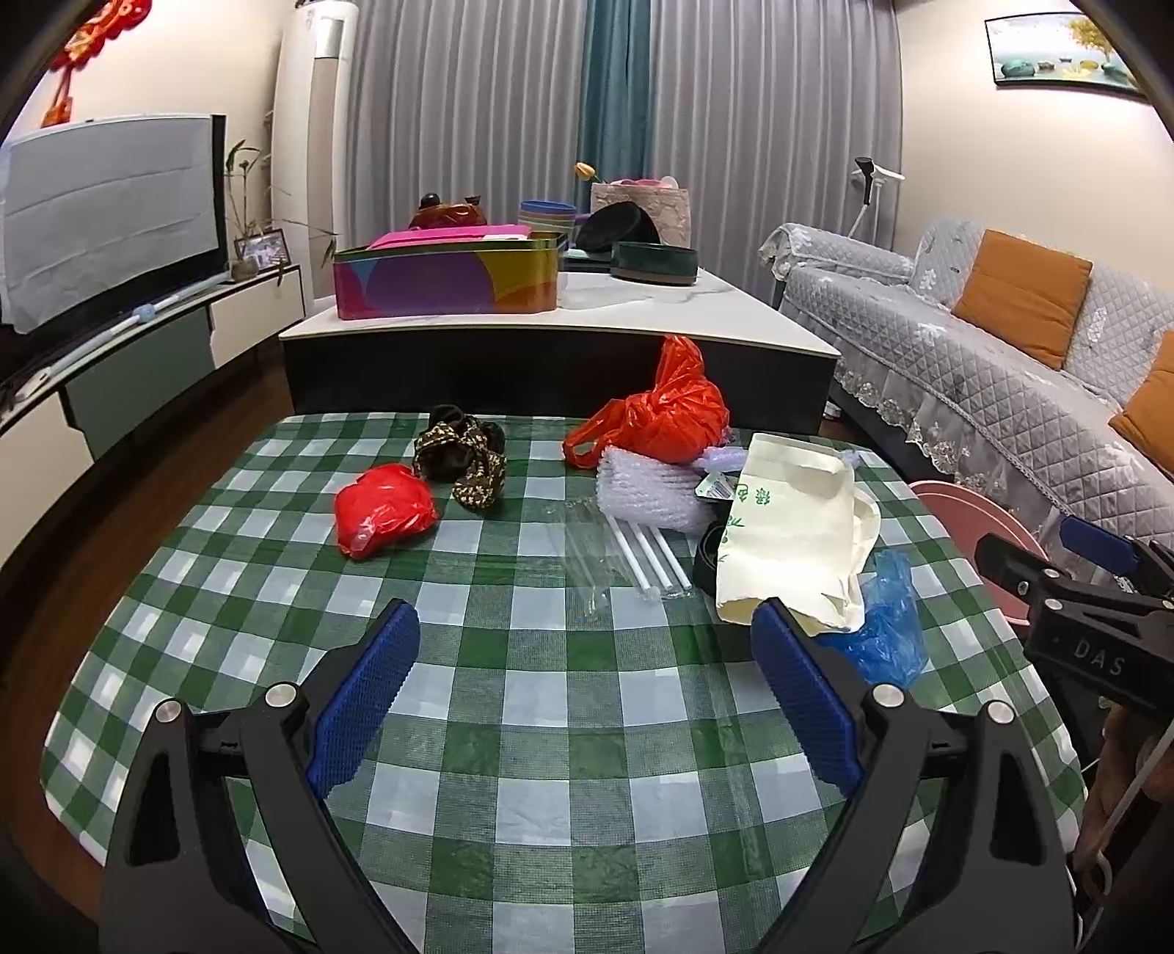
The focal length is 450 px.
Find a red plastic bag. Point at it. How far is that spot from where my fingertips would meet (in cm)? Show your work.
Where the fingertips would meet: at (586, 596), depth ≈ 13.1 cm
Red plastic bag: at (679, 419), depth ≈ 31.9 cm
Forward = object depth − fingertip depth = 31.9 − 13.1 = 18.8 cm
Right of the fingertips ≈ 6.6 cm
Down from the fingertips ≈ -7.7 cm
Total distance = √(forward² + right² + down²) = √(18.8² + 6.6² + (-7.7)²) = 21.4 cm
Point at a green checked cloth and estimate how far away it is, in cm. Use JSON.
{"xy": [564, 780], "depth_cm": 16.7}
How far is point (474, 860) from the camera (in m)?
0.13
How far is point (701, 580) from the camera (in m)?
0.27
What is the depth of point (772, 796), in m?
0.16
